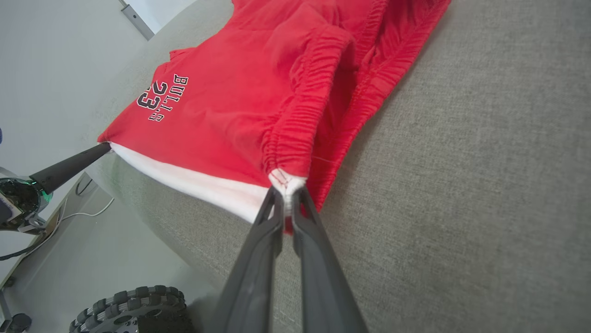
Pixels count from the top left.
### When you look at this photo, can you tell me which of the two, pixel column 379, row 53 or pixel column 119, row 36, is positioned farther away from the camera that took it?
Pixel column 119, row 36

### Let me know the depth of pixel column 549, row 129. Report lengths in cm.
~10.5 cm

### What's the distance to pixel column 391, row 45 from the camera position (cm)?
~16.2 cm

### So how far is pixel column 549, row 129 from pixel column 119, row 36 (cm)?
~133.1 cm

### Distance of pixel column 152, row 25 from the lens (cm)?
~97.4 cm

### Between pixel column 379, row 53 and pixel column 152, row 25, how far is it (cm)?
~118.9 cm

